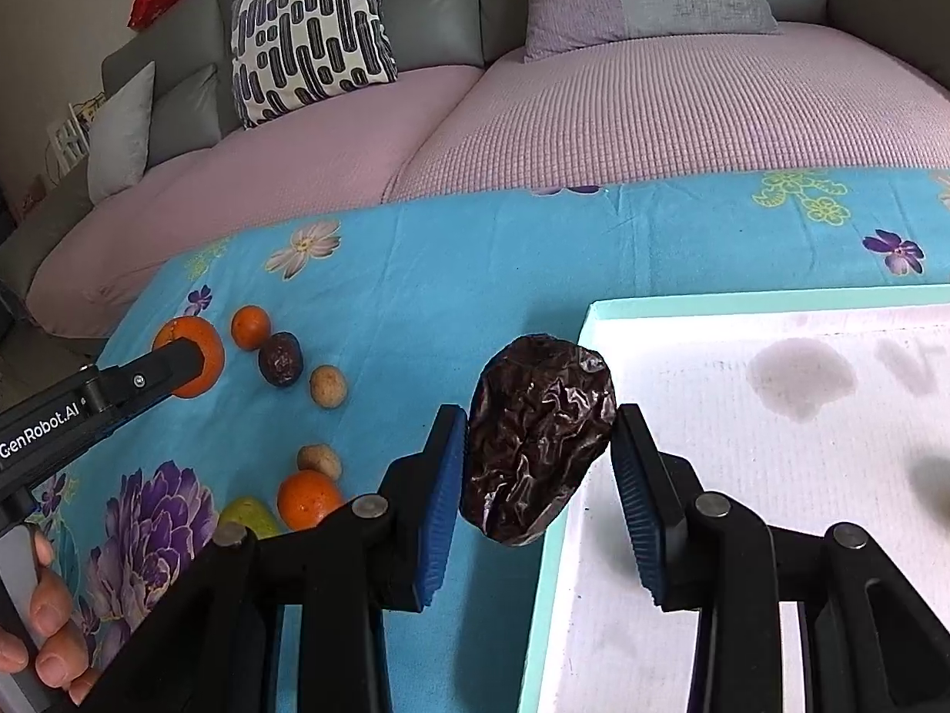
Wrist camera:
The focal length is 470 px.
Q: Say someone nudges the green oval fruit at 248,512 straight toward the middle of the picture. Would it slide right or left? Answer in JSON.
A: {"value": "right"}
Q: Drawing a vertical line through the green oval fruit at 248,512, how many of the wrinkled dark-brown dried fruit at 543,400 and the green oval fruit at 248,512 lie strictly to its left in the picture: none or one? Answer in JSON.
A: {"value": "none"}
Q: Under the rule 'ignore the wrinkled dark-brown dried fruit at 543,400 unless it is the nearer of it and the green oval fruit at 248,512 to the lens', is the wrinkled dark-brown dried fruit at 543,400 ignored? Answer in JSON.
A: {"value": "no"}
